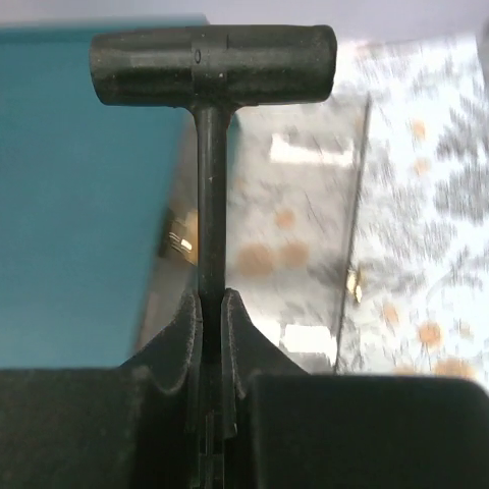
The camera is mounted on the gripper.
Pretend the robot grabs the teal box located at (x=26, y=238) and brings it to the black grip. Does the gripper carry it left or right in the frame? Right.
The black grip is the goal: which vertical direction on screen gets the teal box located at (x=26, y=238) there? Up.
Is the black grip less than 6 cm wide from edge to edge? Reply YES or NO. YES.
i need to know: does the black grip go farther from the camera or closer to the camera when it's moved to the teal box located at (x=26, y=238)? Farther.
